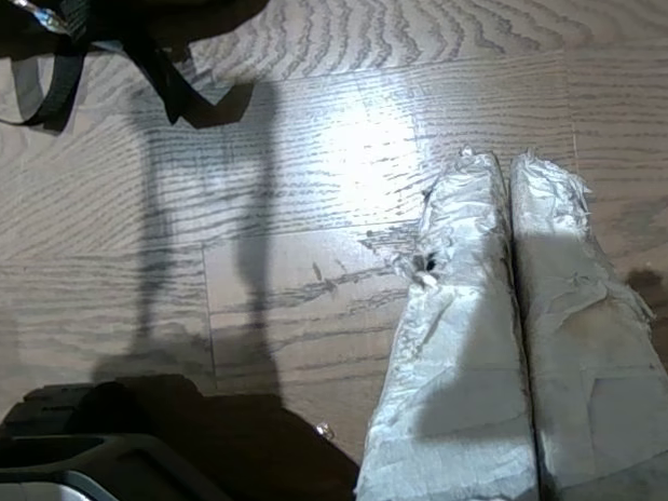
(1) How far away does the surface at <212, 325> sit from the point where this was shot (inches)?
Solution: 24.8 inches
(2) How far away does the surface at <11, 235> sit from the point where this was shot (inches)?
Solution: 26.4 inches
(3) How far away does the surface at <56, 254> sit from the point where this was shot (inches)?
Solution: 26.0 inches
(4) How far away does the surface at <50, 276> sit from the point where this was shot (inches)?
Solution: 26.1 inches
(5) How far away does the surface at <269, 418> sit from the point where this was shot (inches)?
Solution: 24.4 inches
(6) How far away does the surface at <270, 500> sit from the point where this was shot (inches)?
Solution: 24.6 inches
